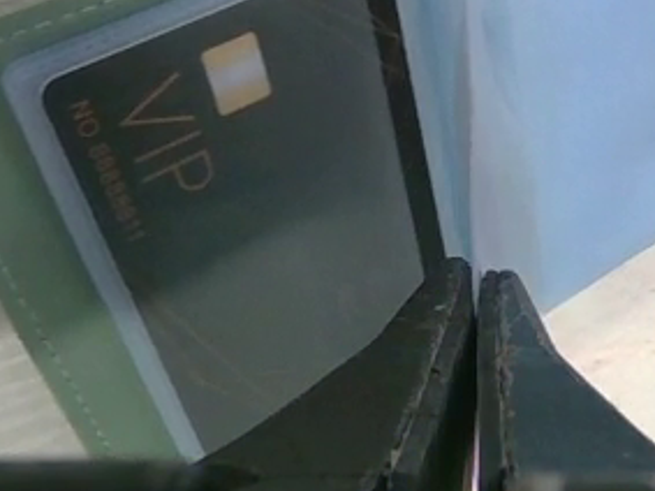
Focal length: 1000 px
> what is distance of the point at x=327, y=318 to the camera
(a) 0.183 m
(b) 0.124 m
(a) 0.183 m
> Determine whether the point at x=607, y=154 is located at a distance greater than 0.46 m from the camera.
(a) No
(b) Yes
(a) No
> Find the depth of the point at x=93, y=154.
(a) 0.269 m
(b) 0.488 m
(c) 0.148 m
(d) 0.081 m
(c) 0.148 m
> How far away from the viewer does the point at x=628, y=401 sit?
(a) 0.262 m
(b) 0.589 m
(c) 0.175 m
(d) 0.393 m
(a) 0.262 m
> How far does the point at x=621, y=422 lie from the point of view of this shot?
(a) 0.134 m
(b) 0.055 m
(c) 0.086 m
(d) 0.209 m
(c) 0.086 m
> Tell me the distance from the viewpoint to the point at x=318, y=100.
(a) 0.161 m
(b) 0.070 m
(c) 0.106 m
(a) 0.161 m
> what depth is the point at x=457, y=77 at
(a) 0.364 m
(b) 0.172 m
(b) 0.172 m
